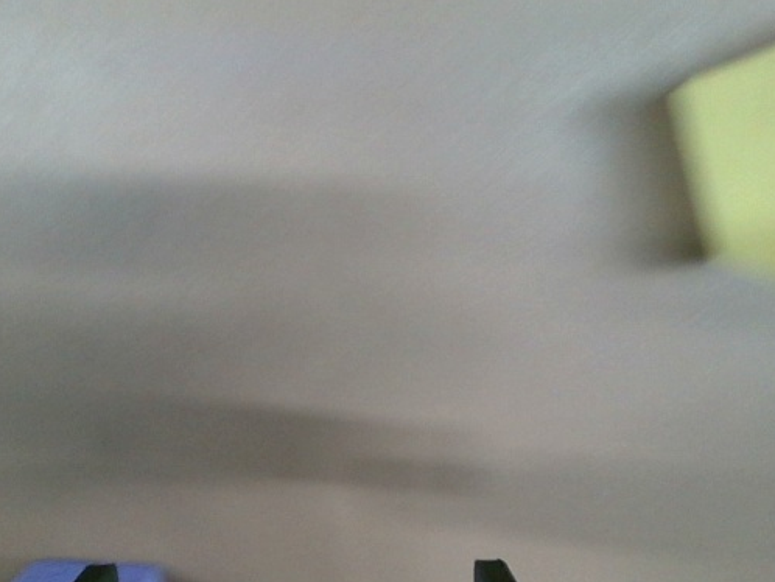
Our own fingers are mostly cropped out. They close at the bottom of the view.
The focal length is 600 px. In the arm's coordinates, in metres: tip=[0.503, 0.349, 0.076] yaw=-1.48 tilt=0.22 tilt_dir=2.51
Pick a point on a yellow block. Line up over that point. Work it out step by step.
Yellow block: at (755, 117)
Spot straight below the gripper: (337, 446)
Gap right in the picture ~ 0.116 m
Gap up in the picture ~ 0.116 m
Picture right, in the arm's axes = (cos(yaw), sin(yaw)) = (cos(-1.48), sin(-1.48)) = (0.091, -0.996)
Picture up, in the arm's axes = (-sin(yaw), cos(yaw)) = (0.996, 0.091)
Move = gap right * picture right + gap up * picture up = 0.116 * (0.091, -0.996) + 0.116 * (0.996, 0.091) = (0.126, -0.105) m
Goal = tip + move = (0.503, 0.349) + (0.126, -0.105) = (0.629, 0.244) m
Distance to move = sqrt(0.126**2 + (-0.105)**2) = 0.164 m
Lined up already (within 0.02 m)? 0.164 >= 0.02, so no
